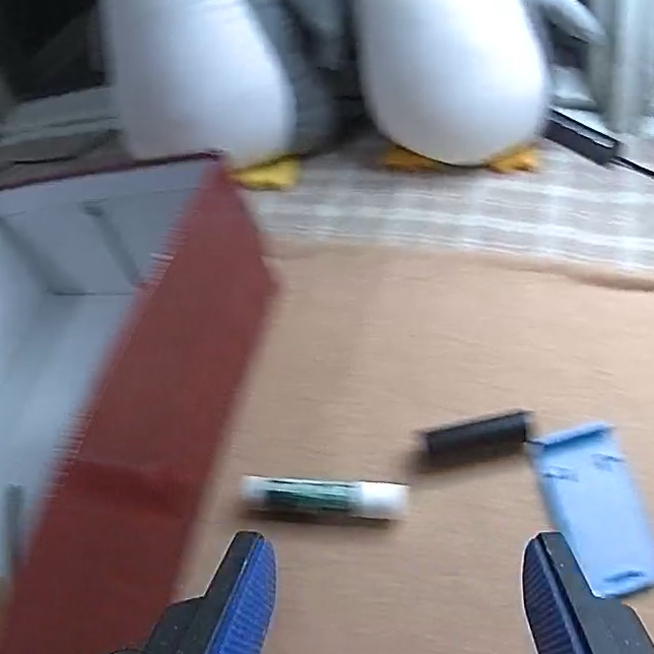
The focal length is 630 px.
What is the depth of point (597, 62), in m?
0.394
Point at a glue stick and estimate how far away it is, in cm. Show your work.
Pixel: (324, 499)
Edges: (240, 496), (408, 503)
Size in the image = sqrt((408 - 240)^2 + (503 - 496)^2) = 168 px
Physical size ≈ 7.7 cm
Depth = focal length * physical size / size in the image = 630 * 7.7 / 168 = 28.9 cm
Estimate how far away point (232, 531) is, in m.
0.284
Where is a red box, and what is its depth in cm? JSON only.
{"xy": [151, 382], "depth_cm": 24.3}
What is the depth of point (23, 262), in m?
0.371
